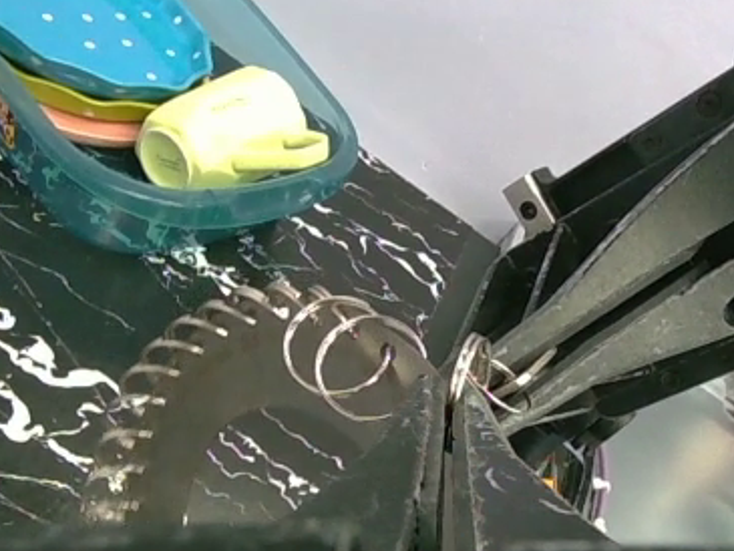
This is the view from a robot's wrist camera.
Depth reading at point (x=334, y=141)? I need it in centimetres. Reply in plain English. It's roughly 62.4 cm from the lens.
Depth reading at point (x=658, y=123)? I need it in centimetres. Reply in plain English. It's roughly 20.3 cm from the lens.
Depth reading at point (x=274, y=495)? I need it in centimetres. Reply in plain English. It's roughly 48.1 cm from the lens.
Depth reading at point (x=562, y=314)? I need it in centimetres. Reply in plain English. It's roughly 17.5 cm from the lens.
